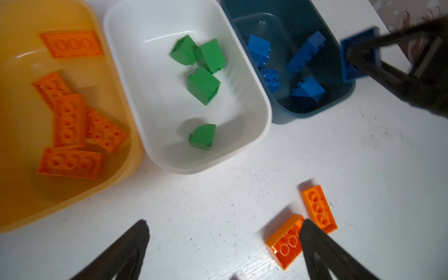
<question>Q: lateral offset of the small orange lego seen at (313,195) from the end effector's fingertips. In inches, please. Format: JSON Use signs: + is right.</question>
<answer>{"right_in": 5.7}</answer>
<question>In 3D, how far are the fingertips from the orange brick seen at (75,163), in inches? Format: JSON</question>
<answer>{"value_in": 8.5}</answer>
